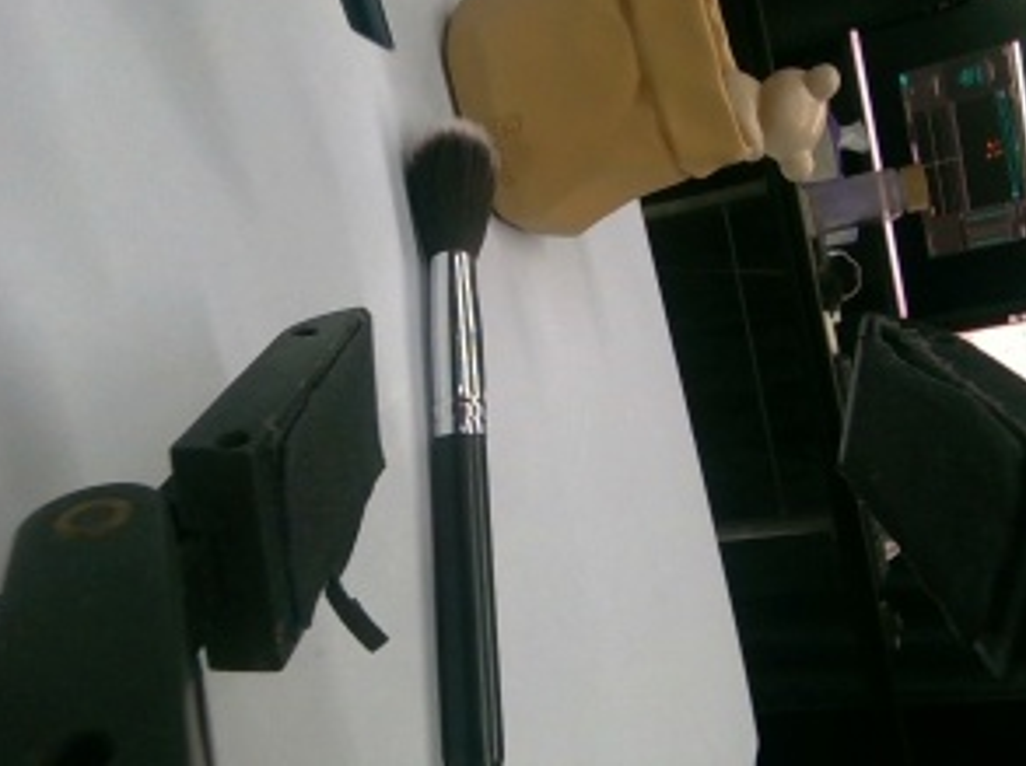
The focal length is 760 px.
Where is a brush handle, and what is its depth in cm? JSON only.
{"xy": [456, 452], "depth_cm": 17.3}
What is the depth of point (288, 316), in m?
0.145
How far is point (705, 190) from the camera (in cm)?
165.4
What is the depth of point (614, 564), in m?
0.282
